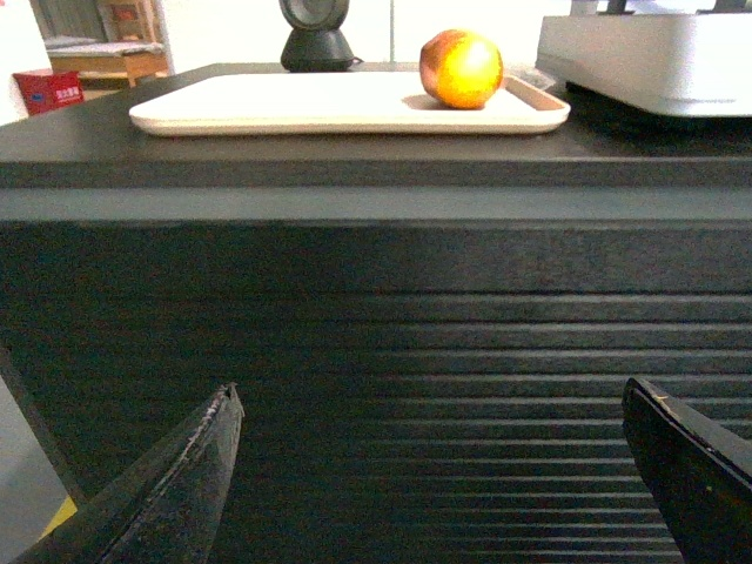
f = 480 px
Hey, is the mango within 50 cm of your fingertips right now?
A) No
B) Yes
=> B) Yes
